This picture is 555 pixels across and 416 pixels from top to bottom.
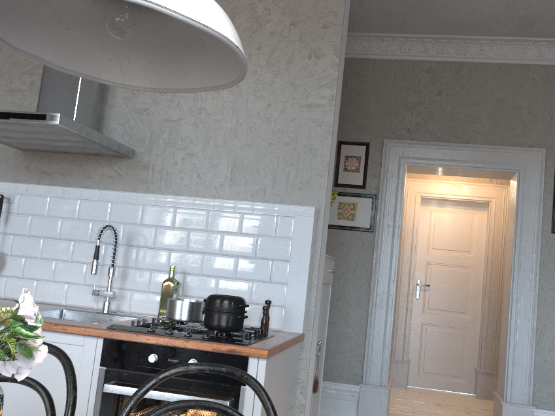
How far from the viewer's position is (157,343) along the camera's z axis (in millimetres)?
2370

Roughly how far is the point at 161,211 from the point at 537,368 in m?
3.26

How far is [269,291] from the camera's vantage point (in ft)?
9.96

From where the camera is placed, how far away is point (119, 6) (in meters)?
0.85

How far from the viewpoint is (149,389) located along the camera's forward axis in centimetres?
143

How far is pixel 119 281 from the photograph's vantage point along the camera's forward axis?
3233mm

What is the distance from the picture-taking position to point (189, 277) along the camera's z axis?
3.15 meters

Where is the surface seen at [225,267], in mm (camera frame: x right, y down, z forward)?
(-273, 316, 3107)

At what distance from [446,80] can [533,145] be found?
0.93 meters

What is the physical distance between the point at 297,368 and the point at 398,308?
3850 mm

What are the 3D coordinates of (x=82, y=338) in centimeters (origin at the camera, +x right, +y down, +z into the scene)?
(-81, 54, 247)

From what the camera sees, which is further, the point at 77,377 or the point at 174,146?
the point at 174,146

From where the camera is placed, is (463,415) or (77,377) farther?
(463,415)

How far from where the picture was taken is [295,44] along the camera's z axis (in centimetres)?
323

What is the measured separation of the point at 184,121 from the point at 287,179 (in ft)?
2.28

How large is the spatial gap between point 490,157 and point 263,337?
3.04 metres

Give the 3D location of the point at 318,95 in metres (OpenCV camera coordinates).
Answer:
(0.23, -0.62, 3.16)

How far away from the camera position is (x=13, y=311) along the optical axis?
0.99 meters

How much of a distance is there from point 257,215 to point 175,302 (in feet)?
2.20

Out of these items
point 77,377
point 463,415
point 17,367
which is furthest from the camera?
point 463,415

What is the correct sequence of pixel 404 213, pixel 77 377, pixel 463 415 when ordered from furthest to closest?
1. pixel 404 213
2. pixel 463 415
3. pixel 77 377

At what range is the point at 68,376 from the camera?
147cm
